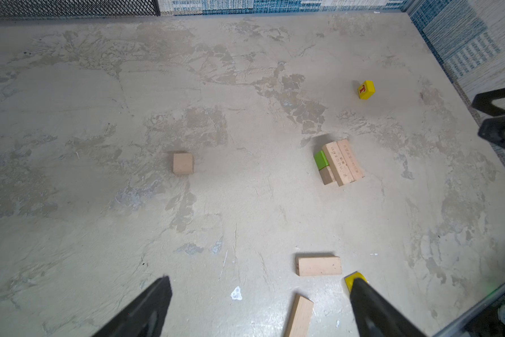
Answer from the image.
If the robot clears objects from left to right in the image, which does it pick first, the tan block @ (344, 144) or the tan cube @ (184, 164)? The tan cube
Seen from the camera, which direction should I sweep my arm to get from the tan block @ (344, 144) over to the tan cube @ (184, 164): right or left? Left
